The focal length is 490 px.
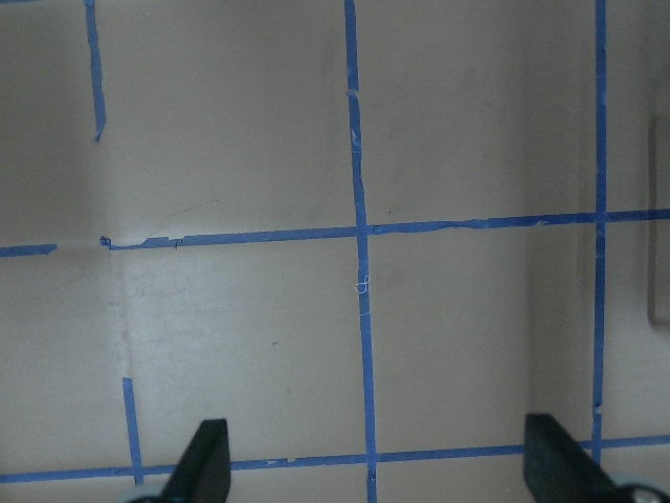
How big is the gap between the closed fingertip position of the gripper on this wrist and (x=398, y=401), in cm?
36.0

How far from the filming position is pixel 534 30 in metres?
0.459

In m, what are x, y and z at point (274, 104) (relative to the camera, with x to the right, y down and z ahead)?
(-0.060, -0.141, 0.465)

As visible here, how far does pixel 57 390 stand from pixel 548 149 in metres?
0.548

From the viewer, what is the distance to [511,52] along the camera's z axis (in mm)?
461

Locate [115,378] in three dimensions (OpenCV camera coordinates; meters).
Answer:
(-0.226, 0.130, 0.496)

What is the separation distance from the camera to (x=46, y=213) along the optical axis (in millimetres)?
475

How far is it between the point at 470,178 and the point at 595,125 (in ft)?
0.427

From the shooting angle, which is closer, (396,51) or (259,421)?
(396,51)

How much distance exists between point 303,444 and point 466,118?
0.368 m

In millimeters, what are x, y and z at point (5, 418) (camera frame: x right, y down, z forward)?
(-343, 173, 500)

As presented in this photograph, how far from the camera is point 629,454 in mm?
512

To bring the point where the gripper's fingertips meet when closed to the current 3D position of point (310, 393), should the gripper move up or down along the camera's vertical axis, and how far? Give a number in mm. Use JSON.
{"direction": "down", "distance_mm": 88}

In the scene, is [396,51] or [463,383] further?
[463,383]

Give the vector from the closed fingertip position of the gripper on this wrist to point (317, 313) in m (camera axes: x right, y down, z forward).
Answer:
(-0.031, 0.005, 0.331)

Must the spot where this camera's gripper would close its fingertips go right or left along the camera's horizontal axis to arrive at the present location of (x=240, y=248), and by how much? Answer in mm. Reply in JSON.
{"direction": "left", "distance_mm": 108}

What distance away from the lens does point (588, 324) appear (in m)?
0.495

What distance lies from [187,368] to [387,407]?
0.209m

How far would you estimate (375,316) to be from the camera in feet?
1.614

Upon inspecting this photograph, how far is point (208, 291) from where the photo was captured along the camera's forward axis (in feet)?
1.597

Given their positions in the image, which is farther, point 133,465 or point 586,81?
point 133,465

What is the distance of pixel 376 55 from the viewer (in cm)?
46.0

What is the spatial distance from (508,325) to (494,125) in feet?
0.654

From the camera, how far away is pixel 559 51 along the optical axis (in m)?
0.462
